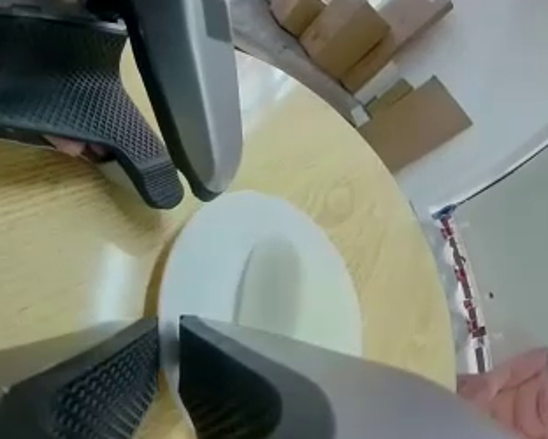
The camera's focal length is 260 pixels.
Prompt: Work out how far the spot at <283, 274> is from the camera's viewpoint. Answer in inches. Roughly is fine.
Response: 7 in

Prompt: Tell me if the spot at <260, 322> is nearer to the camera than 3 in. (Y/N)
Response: N

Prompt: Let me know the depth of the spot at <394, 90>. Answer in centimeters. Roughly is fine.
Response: 242 cm

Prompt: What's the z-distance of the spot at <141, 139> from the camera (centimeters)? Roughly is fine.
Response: 11 cm

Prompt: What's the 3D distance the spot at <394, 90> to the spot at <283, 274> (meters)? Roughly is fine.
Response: 2.79 m

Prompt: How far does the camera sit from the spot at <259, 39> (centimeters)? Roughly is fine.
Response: 194 cm

